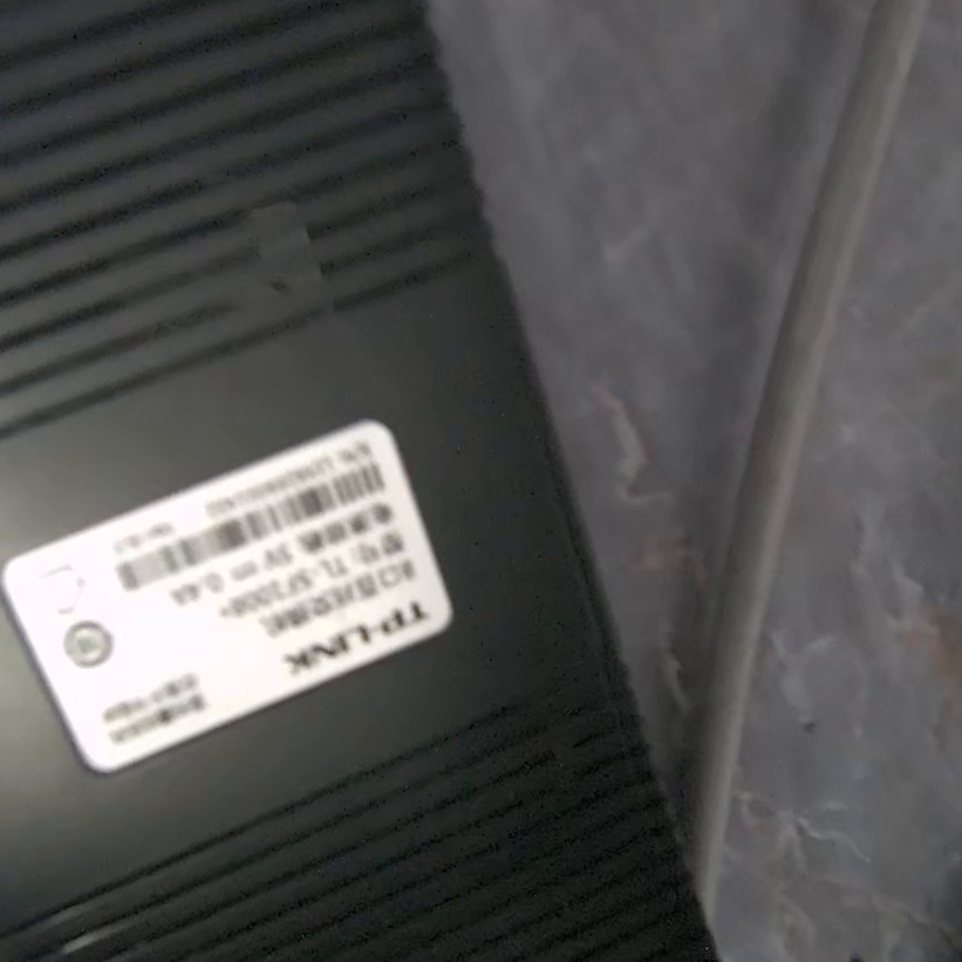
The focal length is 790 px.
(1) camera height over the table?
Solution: 100 millimetres
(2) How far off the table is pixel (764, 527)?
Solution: 0 millimetres
